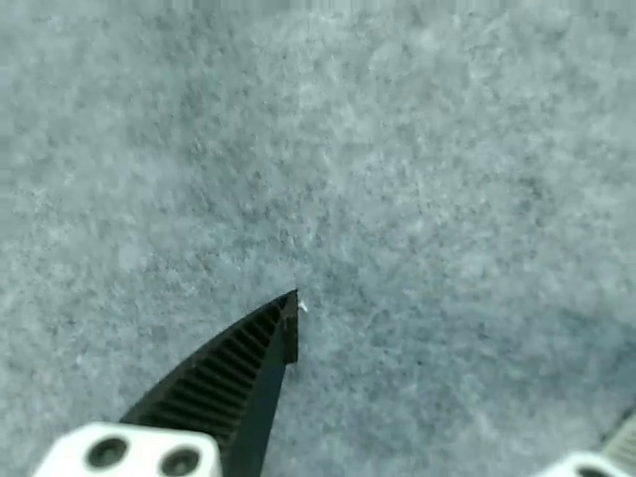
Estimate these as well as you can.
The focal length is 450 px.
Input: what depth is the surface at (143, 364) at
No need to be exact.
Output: approximately 13 cm
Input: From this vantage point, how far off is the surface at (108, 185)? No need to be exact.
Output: approximately 15 cm
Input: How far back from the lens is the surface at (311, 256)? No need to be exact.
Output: approximately 12 cm
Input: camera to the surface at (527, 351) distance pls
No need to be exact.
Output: approximately 11 cm
